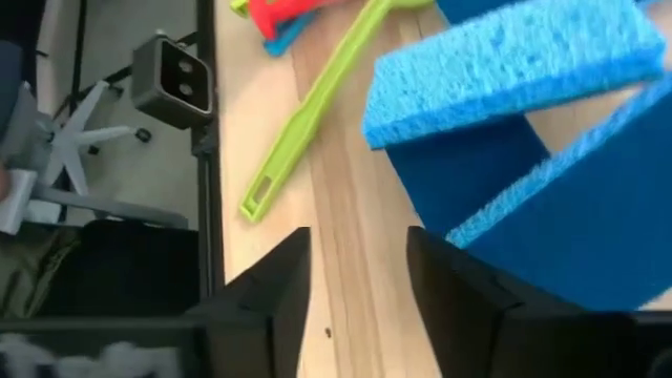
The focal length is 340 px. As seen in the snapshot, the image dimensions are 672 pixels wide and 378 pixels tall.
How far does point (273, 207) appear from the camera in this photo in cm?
21.3

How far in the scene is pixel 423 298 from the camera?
0.093 m

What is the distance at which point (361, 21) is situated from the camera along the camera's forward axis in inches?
7.55

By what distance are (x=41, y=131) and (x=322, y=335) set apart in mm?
1799

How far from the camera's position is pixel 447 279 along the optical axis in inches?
3.12

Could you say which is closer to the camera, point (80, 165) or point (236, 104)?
point (236, 104)

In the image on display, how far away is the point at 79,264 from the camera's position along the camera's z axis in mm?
529

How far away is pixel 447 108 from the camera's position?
13.0cm

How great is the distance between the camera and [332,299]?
185mm

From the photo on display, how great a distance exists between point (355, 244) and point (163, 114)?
0.507 feet

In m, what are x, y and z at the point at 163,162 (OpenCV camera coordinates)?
(-0.674, -0.108, 1.334)

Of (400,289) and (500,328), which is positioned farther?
(400,289)

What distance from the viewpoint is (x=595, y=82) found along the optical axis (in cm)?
11.3

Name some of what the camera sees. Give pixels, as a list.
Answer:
- sponges (524,63)

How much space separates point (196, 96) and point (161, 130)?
1316 mm

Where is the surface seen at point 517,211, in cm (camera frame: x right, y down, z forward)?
(6.5, 0.8, 12.1)

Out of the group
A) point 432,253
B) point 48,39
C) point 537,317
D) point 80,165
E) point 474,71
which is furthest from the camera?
point 48,39

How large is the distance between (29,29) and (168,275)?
2.485 meters
